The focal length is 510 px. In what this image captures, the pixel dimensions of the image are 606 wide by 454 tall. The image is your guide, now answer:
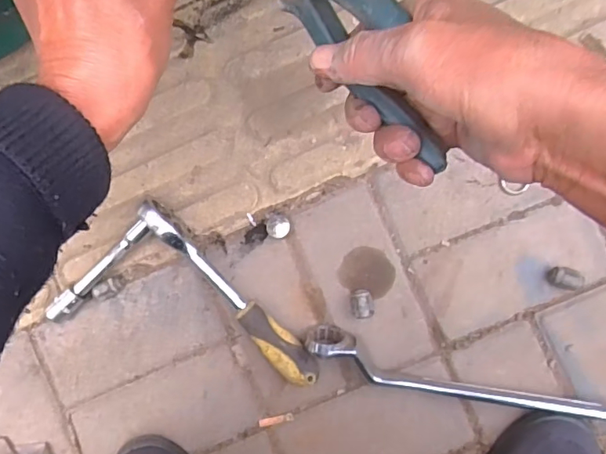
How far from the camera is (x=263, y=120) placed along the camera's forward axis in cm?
54.9

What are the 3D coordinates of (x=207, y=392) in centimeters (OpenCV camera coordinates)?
(-10.2, 17.6, 54.2)

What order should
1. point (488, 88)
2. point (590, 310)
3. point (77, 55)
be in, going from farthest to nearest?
point (590, 310) > point (77, 55) > point (488, 88)

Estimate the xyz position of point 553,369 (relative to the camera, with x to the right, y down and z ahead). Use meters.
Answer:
(0.253, 0.144, 0.534)

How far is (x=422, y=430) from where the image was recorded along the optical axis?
1.772ft

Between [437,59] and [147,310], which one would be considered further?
[147,310]

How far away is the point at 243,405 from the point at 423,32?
1.460 ft

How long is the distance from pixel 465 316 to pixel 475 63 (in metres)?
0.391

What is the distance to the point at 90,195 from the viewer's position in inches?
9.41

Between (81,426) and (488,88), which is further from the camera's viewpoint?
(81,426)

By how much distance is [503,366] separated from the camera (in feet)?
1.768

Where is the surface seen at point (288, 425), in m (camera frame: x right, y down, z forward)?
(-0.016, 0.210, 0.541)

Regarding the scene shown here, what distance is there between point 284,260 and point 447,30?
1.212 feet

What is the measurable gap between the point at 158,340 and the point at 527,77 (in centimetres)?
46.0

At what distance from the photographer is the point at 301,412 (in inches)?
21.35

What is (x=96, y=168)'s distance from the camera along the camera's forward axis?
0.735 feet

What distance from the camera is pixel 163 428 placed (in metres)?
0.542

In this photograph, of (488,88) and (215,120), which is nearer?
(488,88)

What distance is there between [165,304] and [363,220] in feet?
0.750

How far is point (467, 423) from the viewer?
53.8cm

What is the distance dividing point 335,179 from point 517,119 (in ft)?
1.162

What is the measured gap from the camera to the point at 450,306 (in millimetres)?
540

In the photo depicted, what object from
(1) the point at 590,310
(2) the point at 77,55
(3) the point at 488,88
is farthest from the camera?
(1) the point at 590,310
